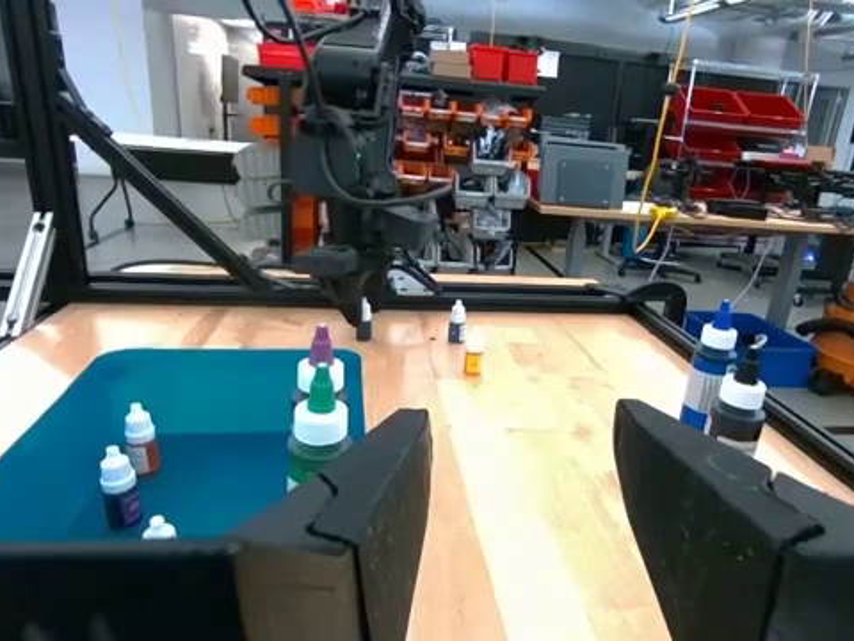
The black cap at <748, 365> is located 0.326 m from the end effector's fingertips.
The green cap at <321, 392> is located 0.206 m from the end effector's fingertips.
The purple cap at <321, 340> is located 0.258 m from the end effector's fingertips.
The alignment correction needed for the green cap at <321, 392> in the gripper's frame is 0.086 m to the left and 0.081 m down.
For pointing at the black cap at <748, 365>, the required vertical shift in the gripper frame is down.
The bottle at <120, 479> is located 0.313 m from the end effector's fingertips.
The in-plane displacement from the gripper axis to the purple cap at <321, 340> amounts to 0.099 m to the left and 0.076 m down.
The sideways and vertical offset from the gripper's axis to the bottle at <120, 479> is 0.211 m to the left and 0.144 m down.
